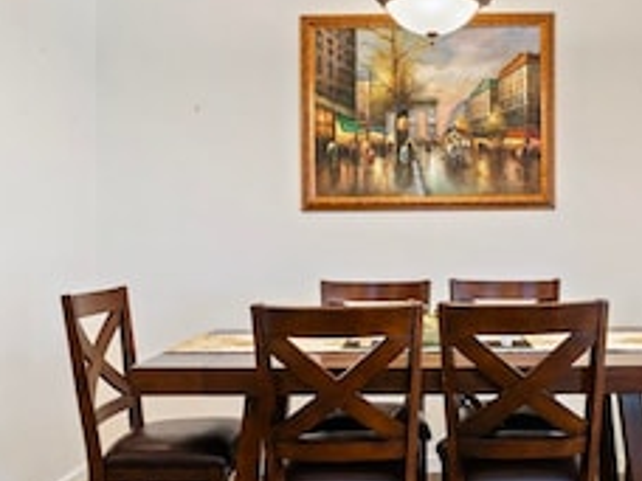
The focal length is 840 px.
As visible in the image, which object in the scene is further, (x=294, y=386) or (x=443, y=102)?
(x=443, y=102)

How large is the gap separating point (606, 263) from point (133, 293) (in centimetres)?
247

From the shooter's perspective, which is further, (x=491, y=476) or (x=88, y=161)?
(x=88, y=161)

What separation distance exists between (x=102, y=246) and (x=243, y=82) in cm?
113

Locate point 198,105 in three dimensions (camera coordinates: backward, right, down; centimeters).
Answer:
(-451, -61, -70)

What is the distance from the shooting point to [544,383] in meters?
2.07

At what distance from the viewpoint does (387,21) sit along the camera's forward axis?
432cm

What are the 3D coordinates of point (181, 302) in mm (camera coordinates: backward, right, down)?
(-4518, -700, 325)

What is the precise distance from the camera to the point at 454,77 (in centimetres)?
428

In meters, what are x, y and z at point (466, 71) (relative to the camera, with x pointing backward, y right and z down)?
(-4.27, 0.77, -0.87)

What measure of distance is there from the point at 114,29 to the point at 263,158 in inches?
40.8

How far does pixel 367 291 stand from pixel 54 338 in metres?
1.56

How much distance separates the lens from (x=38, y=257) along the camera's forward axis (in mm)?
3959

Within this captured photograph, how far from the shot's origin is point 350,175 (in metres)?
4.38

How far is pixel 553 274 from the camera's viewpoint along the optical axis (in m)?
4.26

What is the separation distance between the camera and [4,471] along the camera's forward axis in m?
3.63

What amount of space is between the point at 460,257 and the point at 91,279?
1905mm

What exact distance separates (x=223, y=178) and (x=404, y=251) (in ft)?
3.34

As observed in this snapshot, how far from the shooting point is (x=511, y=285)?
343cm

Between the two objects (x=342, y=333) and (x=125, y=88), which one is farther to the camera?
(x=125, y=88)

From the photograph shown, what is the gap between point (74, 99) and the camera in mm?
4349
